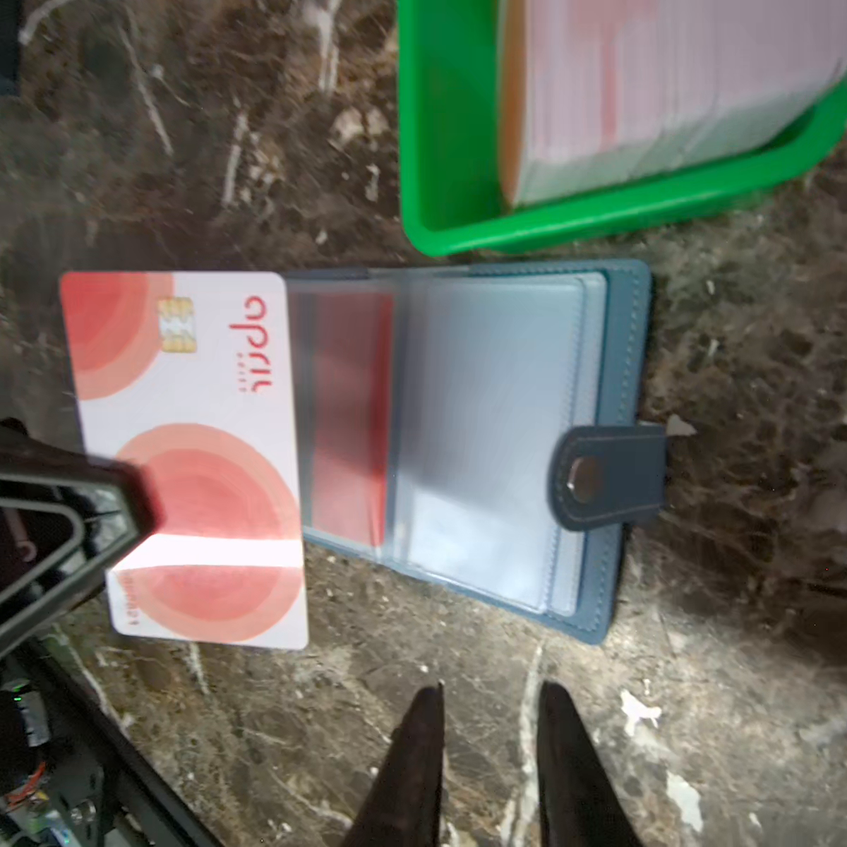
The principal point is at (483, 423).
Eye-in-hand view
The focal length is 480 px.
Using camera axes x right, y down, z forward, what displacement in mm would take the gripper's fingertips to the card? (-63, -50, 7)
